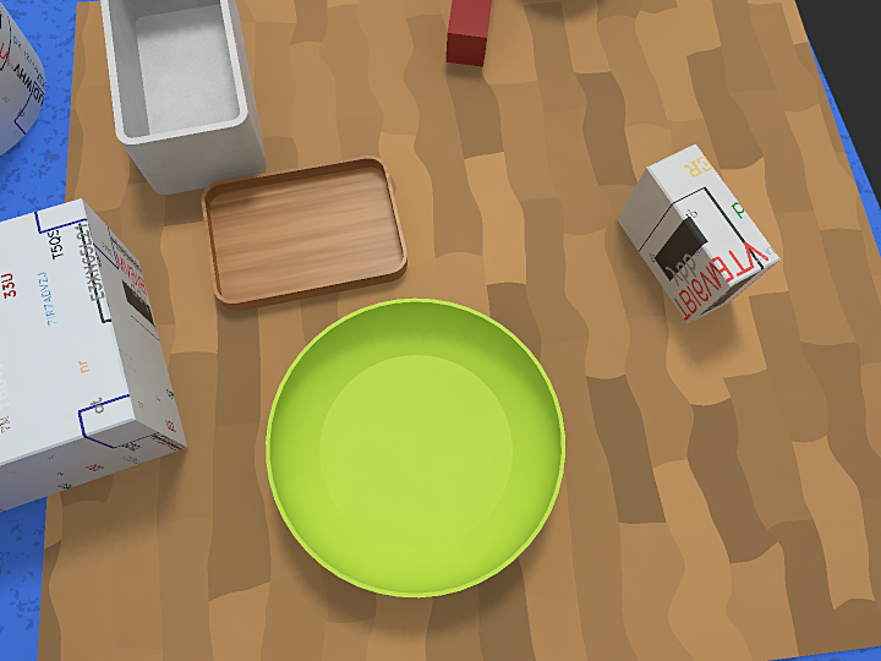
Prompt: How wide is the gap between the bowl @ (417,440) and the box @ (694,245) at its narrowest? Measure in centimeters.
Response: 8

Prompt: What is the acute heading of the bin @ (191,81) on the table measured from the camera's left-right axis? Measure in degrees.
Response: 76

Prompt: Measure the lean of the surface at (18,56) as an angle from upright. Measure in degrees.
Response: 1

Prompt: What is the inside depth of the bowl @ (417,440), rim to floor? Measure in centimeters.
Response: 2

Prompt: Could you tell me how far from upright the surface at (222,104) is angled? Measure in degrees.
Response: 90

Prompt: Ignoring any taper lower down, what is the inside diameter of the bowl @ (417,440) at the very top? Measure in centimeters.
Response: 11

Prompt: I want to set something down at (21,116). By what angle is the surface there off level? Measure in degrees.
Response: 88

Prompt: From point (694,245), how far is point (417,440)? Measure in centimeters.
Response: 14

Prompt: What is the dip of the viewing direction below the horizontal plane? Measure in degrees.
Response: 71

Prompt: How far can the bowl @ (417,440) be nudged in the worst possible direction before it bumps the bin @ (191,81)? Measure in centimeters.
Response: 9

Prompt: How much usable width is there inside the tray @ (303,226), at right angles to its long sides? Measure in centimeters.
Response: 6

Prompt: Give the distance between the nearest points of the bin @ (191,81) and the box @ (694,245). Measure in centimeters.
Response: 17

